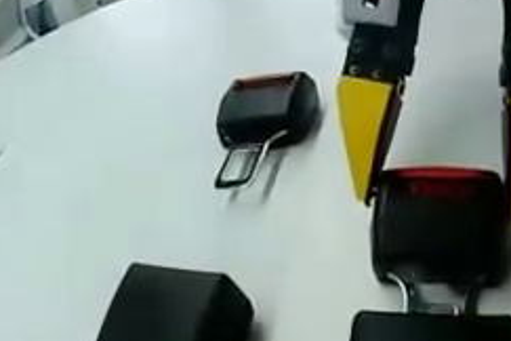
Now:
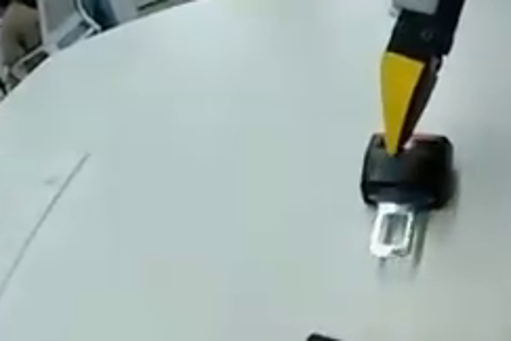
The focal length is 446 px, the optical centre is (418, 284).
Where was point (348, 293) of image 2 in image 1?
[202, 233]
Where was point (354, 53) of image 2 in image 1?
[250, 23]
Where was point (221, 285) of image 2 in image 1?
[93, 241]
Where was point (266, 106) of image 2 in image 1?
[160, 78]
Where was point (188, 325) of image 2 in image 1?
[60, 283]
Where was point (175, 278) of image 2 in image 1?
[56, 242]
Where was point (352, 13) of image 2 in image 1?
out of view
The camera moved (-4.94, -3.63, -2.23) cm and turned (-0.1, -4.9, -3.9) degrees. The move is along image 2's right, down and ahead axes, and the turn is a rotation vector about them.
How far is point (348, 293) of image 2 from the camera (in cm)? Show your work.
Same point in image 1: (202, 233)
Lens distortion: too large to triangulate
Depth by eye ≈ 22.9 cm
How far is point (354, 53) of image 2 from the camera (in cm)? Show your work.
Same point in image 1: (250, 23)
Lens distortion: too large to triangulate
Depth by eye ≈ 37.7 cm
